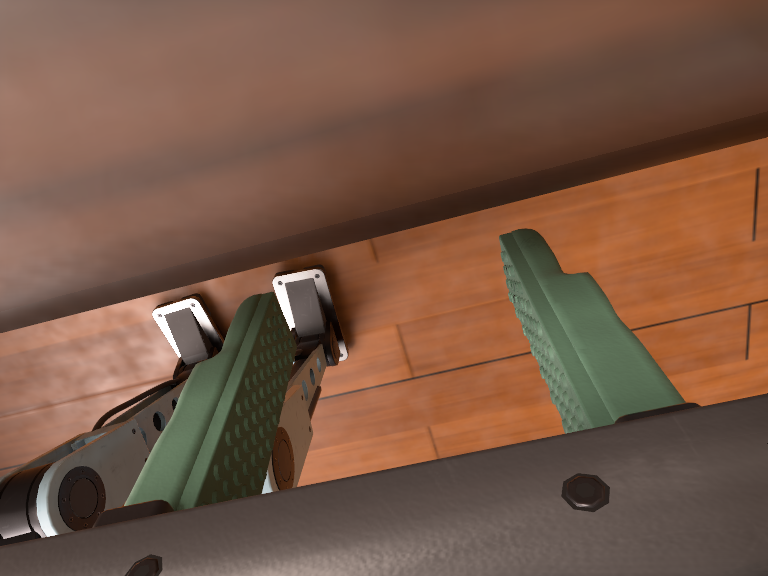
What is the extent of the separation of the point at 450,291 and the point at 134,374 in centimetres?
63.0

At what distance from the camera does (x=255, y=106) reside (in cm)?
6.2

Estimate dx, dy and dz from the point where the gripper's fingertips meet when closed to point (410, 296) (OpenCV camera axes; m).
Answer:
(0.045, 0.014, 0.816)

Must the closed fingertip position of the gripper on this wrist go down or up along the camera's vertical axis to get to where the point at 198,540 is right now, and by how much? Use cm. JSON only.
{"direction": "down", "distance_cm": 2.9}

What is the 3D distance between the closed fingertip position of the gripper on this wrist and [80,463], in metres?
0.580

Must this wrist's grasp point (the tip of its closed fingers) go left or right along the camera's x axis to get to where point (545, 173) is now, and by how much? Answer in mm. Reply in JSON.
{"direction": "right", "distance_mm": 18}

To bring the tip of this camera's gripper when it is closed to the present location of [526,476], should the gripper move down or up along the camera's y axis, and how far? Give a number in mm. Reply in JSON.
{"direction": "down", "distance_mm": 19}

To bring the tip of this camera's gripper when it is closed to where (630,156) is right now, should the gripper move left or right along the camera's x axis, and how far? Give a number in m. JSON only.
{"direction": "right", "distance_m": 0.029}

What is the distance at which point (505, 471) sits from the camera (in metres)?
0.061

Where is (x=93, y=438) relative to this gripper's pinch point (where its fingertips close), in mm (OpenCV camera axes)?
(-368, 188, 527)

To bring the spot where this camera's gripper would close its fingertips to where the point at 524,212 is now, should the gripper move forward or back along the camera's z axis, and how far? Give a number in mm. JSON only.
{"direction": "forward", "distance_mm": 742}

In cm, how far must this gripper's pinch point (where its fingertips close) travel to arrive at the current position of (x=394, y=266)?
78.9

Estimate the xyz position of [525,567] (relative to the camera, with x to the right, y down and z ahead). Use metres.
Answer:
(0.013, 0.026, 0.051)

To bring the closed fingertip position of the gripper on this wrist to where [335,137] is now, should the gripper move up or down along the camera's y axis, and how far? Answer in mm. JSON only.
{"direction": "up", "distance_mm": 19}

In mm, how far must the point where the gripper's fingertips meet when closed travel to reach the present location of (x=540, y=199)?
788

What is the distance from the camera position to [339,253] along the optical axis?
92.8cm

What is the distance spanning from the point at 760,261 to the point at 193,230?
110.5 cm

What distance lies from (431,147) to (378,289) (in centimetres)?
89.7

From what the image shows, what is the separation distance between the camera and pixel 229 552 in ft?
0.202

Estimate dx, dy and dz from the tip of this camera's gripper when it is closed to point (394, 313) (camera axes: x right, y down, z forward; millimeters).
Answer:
(17, 45, 833)
